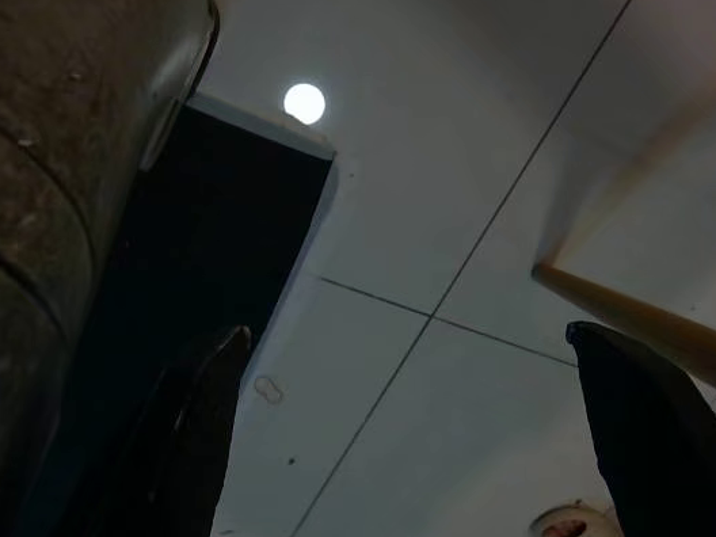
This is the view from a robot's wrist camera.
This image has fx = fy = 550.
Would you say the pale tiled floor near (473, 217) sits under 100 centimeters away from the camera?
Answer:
yes
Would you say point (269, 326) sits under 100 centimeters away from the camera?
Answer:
yes
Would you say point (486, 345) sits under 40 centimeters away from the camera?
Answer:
no
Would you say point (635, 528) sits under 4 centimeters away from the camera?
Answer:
no
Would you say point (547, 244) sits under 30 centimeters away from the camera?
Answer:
no
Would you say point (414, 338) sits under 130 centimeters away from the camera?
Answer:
yes
